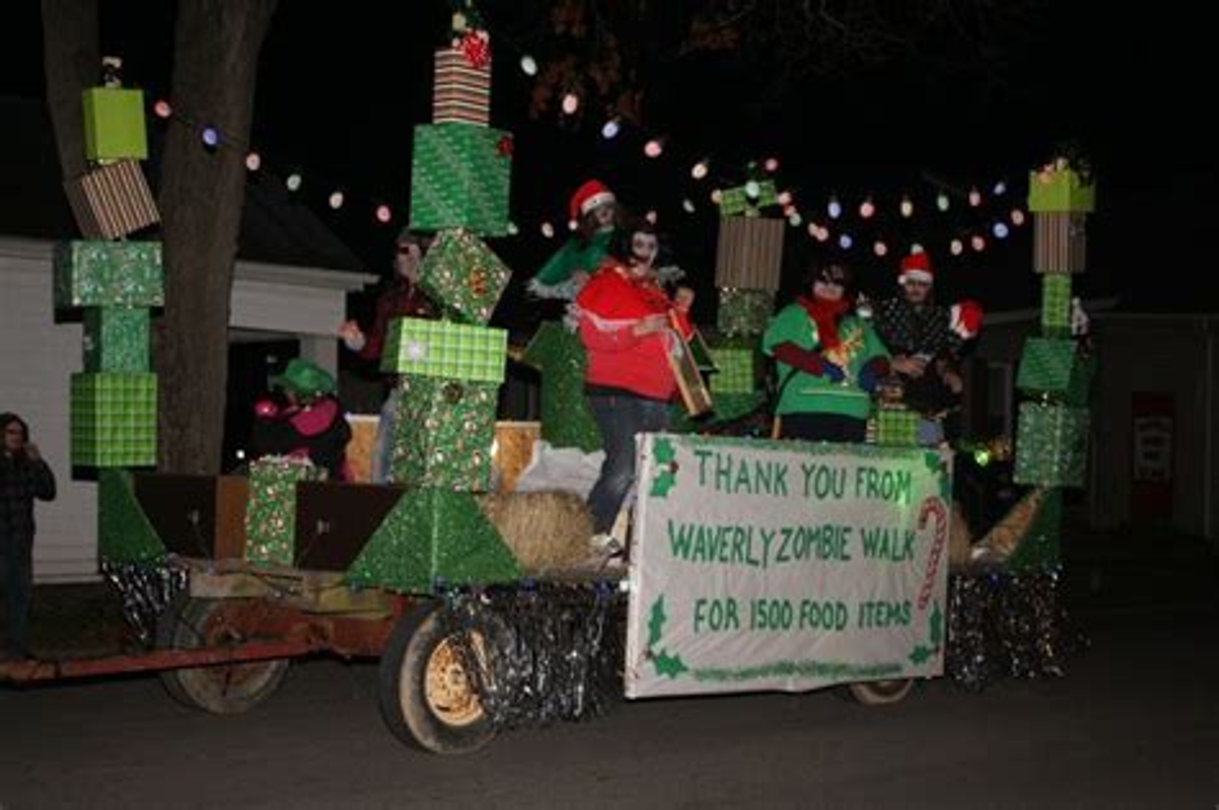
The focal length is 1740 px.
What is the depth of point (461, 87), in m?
7.914
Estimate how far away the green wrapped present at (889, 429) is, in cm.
1085.9
